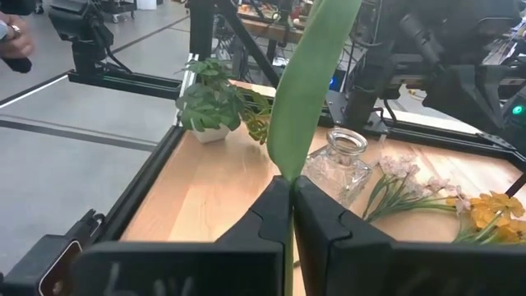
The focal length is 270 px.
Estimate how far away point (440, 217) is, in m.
0.401
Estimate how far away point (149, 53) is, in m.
3.104
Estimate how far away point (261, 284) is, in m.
0.035
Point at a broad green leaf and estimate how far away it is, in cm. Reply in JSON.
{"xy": [309, 70], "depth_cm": 10.4}
